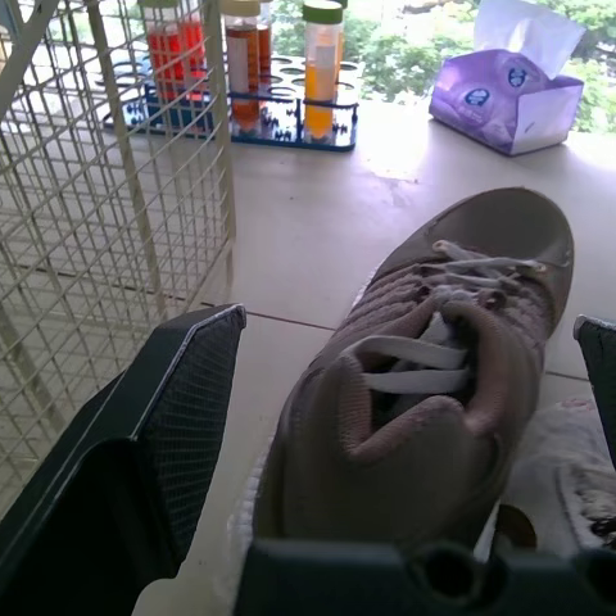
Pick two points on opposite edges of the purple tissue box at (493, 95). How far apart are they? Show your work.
Real size ≈ 15.1 cm
Opposite edges: (440, 73), (569, 128)
Apparent size = sqrt((569 - 440)^2 + (128 - 73)^2) = 140 px
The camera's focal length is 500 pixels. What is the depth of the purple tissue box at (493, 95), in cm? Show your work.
Distance from the camera = focal length * real size / apparent size = 500 * 15.1 / 140 = 53.9 cm
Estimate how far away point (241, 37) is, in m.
0.444
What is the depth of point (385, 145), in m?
0.480
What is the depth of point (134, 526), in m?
0.062
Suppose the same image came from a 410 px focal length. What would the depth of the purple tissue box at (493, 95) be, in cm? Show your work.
Distance from the camera = focal length * real size / apparent size = 410 * 15.1 / 140 = 44.2 cm
